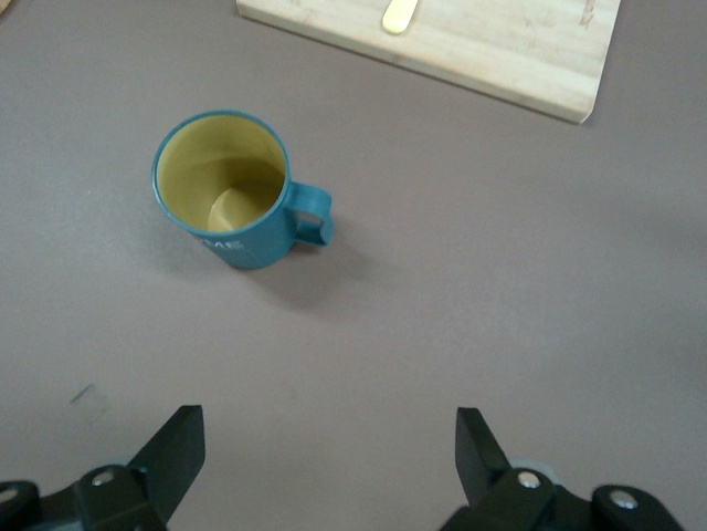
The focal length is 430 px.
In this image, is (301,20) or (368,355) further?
(301,20)

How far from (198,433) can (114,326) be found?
0.22 m

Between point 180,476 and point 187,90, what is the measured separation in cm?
34.5

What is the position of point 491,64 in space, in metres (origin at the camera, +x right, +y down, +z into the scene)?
(0.117, -0.179, 0.371)

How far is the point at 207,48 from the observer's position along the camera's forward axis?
38.8cm

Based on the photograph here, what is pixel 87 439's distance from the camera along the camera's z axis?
309mm

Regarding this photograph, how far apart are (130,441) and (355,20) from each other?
15.33 inches

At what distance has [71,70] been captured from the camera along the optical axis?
1.243ft

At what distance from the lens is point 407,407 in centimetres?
31.9

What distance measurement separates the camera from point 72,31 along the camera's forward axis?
0.39 meters

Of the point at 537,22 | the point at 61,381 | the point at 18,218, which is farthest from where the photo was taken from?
the point at 537,22

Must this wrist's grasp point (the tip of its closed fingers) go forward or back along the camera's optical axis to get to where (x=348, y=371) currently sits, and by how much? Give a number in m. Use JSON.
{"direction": "forward", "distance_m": 0.160}

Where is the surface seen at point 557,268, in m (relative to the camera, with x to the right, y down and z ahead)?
(0.163, -0.002, 0.347)

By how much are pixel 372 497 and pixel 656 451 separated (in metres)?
0.21

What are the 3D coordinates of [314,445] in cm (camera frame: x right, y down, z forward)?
(-3.1, 12.8, 31.2)

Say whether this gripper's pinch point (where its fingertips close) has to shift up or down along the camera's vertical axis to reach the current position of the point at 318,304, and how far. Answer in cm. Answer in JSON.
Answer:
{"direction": "up", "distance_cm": 3.5}

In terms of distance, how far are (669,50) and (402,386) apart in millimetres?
399

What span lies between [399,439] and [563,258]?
196 millimetres

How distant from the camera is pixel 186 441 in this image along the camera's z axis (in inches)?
5.43

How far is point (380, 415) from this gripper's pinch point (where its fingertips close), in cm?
16.2

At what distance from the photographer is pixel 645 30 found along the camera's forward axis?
40.3cm

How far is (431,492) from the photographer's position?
30.6cm

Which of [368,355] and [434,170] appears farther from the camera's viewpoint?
[434,170]

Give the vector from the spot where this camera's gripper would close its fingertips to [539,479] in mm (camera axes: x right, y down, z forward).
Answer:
(56, -10, -59)

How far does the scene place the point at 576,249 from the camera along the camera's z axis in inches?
13.84

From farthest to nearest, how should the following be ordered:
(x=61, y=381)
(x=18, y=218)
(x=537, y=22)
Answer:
(x=537, y=22) > (x=18, y=218) > (x=61, y=381)
